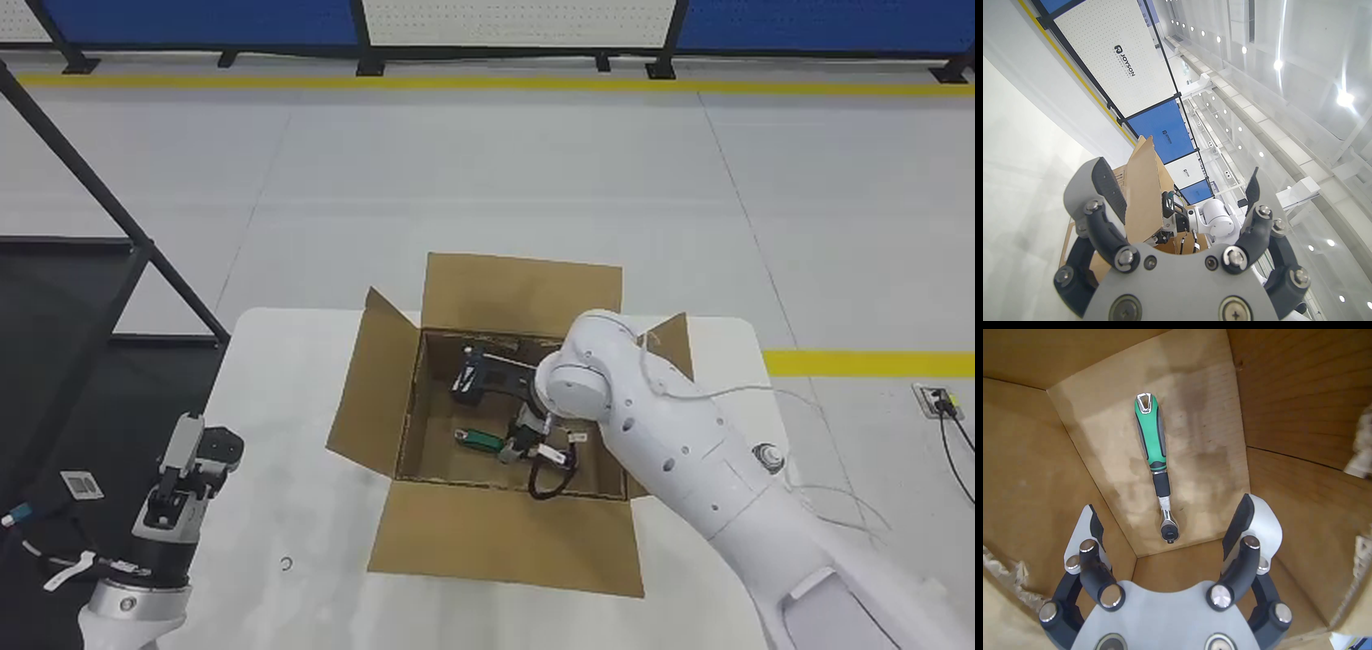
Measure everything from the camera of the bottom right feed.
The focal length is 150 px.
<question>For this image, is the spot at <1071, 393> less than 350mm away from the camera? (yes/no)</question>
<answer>Yes.</answer>
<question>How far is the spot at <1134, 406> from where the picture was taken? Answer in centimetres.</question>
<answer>Around 17.9cm.</answer>
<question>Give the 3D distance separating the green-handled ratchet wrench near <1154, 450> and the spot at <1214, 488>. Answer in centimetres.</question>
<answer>I get 10.8cm.</answer>
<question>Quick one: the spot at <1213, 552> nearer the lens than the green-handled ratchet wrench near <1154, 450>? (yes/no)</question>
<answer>No.</answer>
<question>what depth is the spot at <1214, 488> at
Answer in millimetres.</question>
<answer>Roughly 223mm.</answer>
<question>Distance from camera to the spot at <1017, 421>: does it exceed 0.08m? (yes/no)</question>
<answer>Yes.</answer>
